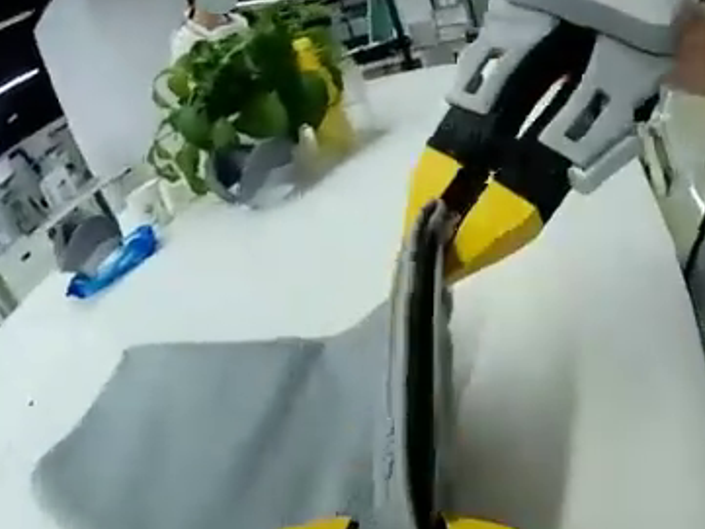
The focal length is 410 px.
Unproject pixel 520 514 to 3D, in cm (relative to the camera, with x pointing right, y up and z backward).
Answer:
(6.9, -10.4, -14.0)

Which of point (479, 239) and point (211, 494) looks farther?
point (211, 494)

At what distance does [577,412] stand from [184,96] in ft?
2.356

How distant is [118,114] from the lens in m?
2.712

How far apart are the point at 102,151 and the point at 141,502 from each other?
3.676 meters

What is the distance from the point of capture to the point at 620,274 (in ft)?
0.809

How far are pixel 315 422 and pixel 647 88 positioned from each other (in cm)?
23.1

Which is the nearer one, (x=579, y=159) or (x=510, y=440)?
(x=579, y=159)

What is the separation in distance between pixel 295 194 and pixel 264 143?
0.290ft

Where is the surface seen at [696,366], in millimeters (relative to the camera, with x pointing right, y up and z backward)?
(188, -49, -164)

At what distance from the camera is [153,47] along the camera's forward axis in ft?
8.873

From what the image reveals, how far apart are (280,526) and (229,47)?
2.091ft

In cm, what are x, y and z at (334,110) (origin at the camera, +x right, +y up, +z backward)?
(-3.5, 25.6, -65.2)

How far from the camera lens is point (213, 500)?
19.3 cm

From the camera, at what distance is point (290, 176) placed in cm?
58.5

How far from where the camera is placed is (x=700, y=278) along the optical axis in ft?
0.688

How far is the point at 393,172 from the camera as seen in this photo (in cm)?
53.5

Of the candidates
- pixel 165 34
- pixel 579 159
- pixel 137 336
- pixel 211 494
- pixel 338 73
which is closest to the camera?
pixel 579 159

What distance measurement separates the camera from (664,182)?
0.833 metres

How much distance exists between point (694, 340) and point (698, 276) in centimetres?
6.5

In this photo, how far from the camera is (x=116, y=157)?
2.967 meters

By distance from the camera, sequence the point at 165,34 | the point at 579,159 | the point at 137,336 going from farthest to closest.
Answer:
the point at 165,34, the point at 137,336, the point at 579,159

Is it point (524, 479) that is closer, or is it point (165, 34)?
point (524, 479)
